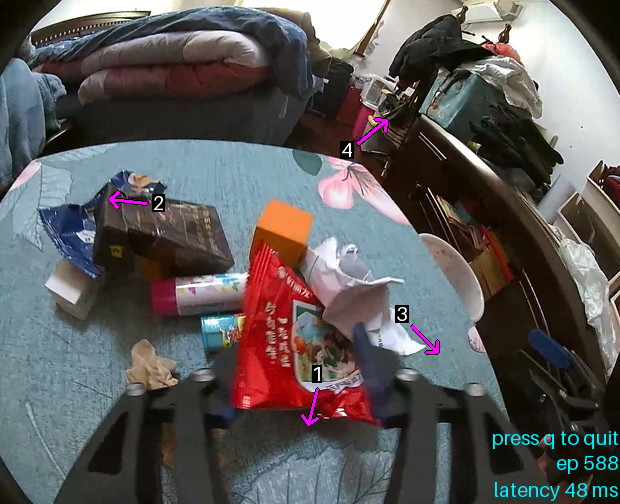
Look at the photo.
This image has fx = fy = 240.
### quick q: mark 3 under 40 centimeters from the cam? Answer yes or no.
Yes.

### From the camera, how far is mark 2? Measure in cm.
I'd estimate 9.4 centimeters.

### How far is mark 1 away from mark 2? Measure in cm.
Straight line: 16.7 centimeters.

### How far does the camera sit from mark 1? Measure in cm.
Estimated at 11.0 centimeters.

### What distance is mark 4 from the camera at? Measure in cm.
I'd say 150.9 centimeters.

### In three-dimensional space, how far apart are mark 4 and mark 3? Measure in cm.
My estimate is 176.0 centimeters.

